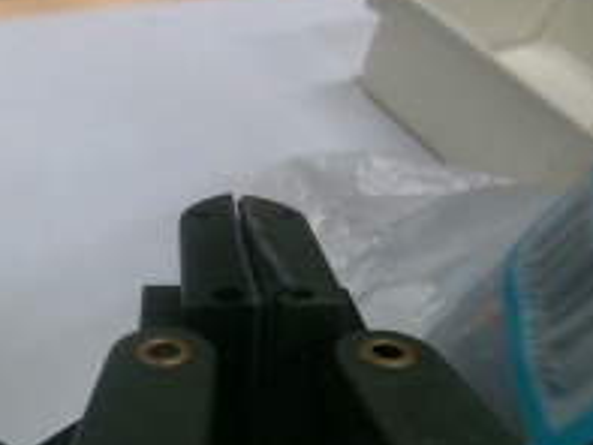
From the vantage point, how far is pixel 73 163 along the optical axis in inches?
13.82

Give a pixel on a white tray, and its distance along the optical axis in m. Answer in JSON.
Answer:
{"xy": [440, 73], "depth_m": 0.452}

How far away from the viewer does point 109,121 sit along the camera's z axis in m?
0.387

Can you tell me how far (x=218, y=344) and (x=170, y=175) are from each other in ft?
0.976

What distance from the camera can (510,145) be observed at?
1.418ft

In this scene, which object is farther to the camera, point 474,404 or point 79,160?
point 79,160

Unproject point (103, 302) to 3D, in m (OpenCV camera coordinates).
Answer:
(-0.090, 0.037, 0.294)

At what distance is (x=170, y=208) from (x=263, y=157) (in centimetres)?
8.4

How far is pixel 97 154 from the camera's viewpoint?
1.190 feet

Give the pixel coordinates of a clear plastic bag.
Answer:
[368,208]

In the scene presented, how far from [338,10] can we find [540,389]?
1.711 ft

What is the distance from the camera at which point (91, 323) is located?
0.927ft

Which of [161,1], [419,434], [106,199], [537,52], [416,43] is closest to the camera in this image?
[419,434]

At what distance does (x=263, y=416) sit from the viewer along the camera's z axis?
8.6cm

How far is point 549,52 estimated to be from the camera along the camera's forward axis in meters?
0.668

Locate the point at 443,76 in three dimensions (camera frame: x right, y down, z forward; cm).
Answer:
(9.3, -9.4, 45.0)

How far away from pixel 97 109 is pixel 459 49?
22.8 centimetres

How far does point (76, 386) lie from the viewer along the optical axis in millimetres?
259

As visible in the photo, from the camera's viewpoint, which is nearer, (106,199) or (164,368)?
(164,368)
